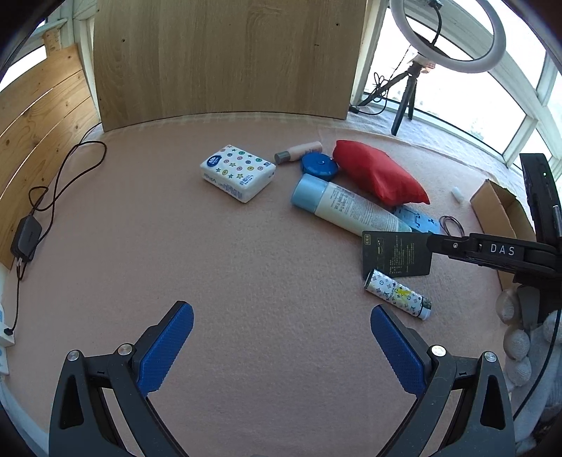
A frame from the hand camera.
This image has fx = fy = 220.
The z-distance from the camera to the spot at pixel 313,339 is 165 mm.
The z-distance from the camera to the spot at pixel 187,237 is 205 mm.
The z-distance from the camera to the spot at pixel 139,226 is 206 mm.
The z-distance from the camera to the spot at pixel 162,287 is 175 mm.
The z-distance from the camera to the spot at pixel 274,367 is 150 mm.
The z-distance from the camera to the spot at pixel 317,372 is 150 mm.
